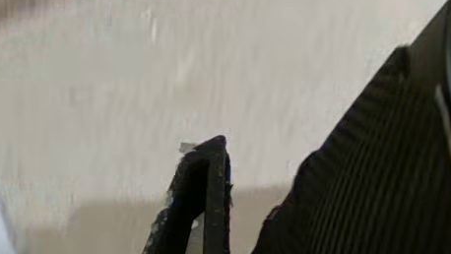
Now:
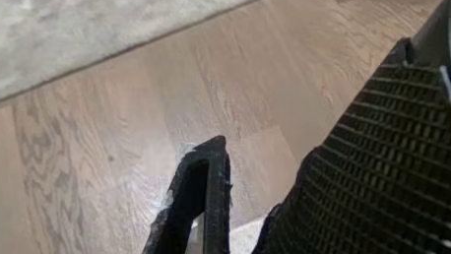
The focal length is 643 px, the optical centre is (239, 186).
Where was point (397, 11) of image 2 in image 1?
out of view
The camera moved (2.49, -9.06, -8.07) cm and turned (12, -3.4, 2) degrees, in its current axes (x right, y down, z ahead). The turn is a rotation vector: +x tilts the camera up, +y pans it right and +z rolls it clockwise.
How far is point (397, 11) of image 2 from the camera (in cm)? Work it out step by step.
In image 1: out of view, so can't triangulate
Depth by eye ~ 170.7 cm
